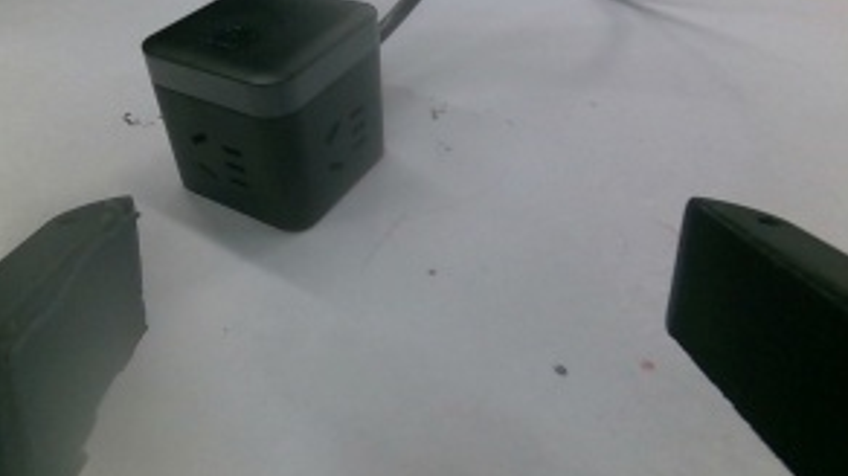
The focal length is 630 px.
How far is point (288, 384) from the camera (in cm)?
16.5
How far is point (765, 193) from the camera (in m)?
0.205
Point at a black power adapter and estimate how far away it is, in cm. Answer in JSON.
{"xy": [265, 62], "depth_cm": 18.2}
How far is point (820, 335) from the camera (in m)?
0.069
